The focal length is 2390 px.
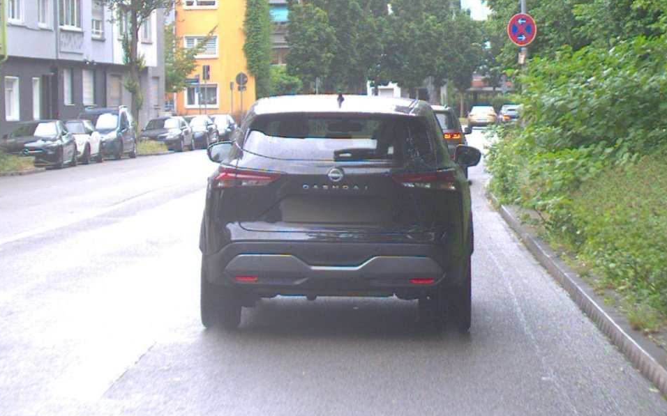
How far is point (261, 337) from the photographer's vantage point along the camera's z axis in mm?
15500

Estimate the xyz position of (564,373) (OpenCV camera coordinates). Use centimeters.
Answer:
(141, 101, 1461)

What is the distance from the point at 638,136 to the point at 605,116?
2.05ft

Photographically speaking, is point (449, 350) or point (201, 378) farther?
point (449, 350)

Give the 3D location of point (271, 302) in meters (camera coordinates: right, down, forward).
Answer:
(-0.39, 0.59, 15.01)

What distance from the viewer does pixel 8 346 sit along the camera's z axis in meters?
15.5

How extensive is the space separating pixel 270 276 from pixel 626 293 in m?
4.60

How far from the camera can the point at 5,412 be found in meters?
12.3

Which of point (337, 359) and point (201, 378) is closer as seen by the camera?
point (201, 378)

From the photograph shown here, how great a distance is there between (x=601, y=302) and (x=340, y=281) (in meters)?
4.12

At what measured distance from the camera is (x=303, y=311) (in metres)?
15.1

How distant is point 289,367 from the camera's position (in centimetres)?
1445

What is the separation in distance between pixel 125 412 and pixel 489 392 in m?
2.16

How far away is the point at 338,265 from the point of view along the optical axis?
14953 millimetres

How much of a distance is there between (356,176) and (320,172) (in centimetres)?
23

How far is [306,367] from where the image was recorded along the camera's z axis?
47.5 ft

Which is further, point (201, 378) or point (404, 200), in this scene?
point (404, 200)

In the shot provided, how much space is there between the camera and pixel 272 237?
15.0 metres

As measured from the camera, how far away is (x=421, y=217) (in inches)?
589

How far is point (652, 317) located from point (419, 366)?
1884 millimetres

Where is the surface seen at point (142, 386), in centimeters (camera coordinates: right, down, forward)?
(-107, 99, 1341)
